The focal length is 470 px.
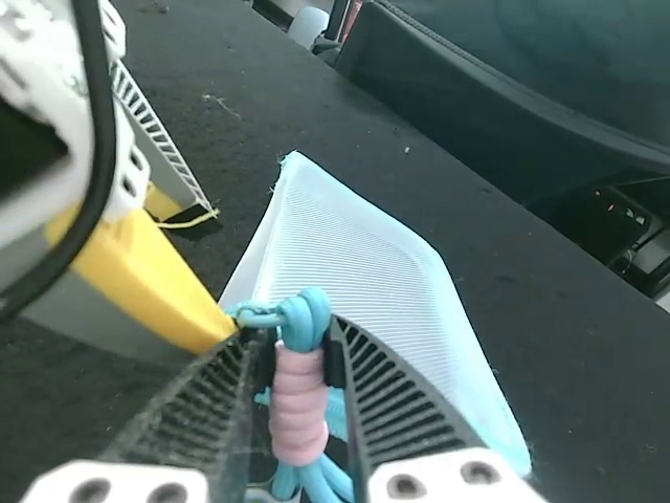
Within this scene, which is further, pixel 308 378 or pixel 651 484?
pixel 651 484

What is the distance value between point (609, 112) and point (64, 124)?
53.5 cm

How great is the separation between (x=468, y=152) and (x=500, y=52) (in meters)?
0.10

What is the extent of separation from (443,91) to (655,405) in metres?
0.33

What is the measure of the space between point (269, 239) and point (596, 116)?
15.27 inches

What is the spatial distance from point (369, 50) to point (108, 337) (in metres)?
0.46

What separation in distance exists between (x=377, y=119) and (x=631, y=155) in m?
0.26

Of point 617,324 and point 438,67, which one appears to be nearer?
point 617,324

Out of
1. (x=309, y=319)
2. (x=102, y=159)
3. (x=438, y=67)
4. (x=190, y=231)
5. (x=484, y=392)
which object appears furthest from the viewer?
(x=438, y=67)

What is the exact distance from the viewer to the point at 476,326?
30.1 centimetres

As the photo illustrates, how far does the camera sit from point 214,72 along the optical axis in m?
0.42

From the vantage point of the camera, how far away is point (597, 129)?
47.3 centimetres

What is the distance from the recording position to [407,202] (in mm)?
373

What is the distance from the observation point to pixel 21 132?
0.230 feet

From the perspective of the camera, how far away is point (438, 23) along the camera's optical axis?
1.642ft

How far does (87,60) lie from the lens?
71mm

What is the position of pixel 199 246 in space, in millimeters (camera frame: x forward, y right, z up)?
(269, -73, 0)

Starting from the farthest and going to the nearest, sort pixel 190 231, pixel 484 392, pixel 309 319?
pixel 484 392 > pixel 190 231 > pixel 309 319

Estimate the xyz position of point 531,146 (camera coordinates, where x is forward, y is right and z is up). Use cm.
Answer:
(49.8, 21.1, 10.5)

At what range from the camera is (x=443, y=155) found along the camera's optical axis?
44.9 centimetres

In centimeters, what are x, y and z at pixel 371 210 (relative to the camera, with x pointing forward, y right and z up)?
(34.4, 3.1, 2.6)

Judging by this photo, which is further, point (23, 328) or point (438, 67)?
point (438, 67)

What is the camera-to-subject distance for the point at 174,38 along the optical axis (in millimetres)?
436
